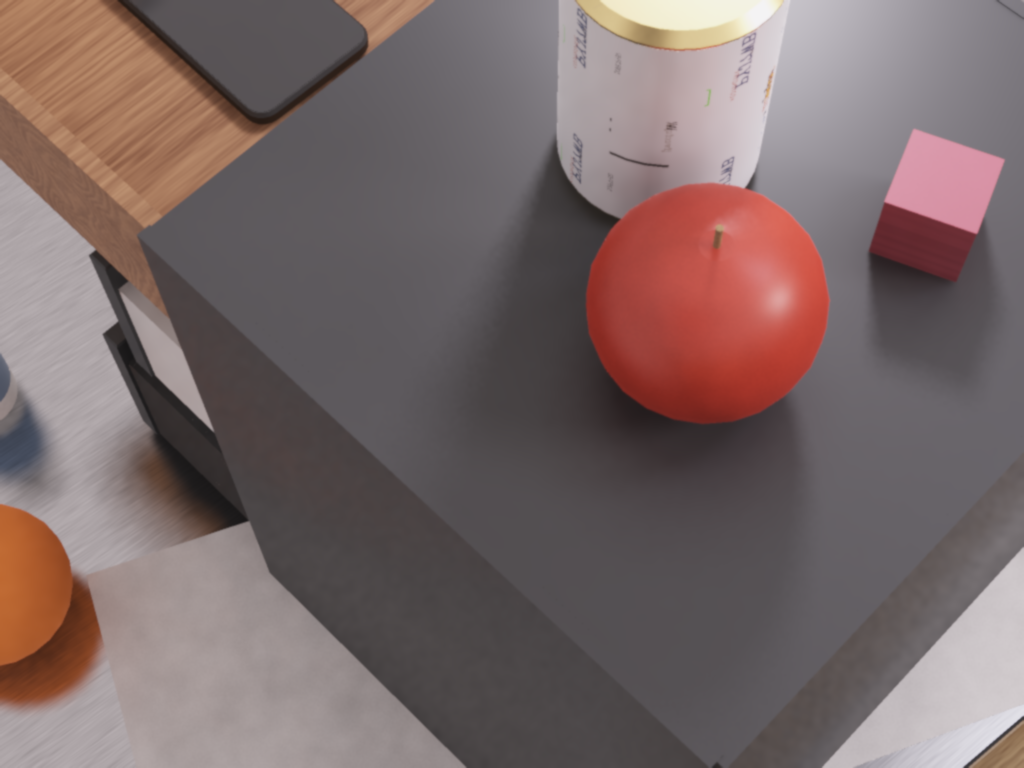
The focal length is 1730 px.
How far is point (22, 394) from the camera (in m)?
0.984
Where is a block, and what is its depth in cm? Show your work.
Position in the image: (935, 205)
Endpoints: (913, 266), (957, 144)
Span in the image = √((957 - 913)² + (266 - 144)²) = 130 px
Real span ≈ 4.5 cm
Distance = focal length × real span / span in the image = 1730 × 4.5 / 130 = 59.9 cm
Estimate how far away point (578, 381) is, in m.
0.596
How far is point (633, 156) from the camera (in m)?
0.583
